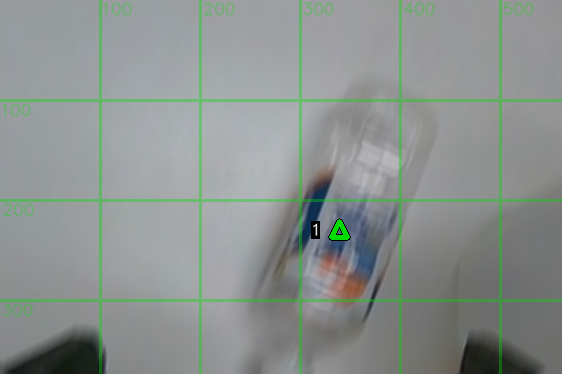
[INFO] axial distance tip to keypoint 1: 18.4 cm.
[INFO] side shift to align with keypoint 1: Right 2.6 cm.
